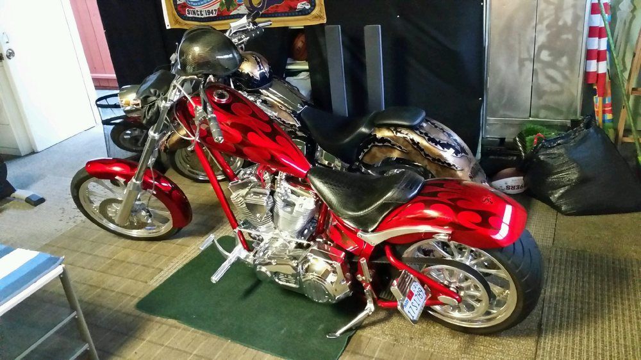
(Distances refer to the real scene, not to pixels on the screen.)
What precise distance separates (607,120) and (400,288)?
5.95 feet

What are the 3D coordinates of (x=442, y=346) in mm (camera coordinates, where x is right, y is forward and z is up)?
(428, 1733, -583)

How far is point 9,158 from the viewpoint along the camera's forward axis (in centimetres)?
390

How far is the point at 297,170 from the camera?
177 cm

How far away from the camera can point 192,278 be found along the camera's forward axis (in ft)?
7.29

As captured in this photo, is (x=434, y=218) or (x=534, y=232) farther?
(x=534, y=232)

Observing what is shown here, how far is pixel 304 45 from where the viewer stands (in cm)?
304

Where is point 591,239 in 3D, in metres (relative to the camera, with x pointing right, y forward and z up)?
(1.21, 2.22, -0.27)

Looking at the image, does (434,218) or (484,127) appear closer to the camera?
(434,218)

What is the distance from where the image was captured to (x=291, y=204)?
1837 mm

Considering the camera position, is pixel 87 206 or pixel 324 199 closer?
pixel 324 199

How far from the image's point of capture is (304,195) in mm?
1815

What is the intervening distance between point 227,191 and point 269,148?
1.22 meters

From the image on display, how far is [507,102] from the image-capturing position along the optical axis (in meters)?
2.86

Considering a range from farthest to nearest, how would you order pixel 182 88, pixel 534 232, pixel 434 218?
pixel 534 232
pixel 182 88
pixel 434 218

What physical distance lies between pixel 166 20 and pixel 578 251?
2.68 m

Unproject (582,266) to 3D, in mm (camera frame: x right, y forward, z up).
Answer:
(1090, 2055, -358)

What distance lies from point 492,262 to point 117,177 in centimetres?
171

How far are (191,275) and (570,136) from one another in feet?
6.31

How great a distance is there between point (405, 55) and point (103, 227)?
1883mm

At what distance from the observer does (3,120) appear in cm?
387

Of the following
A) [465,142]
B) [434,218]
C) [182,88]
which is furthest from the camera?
[465,142]

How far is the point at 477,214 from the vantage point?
1459 millimetres
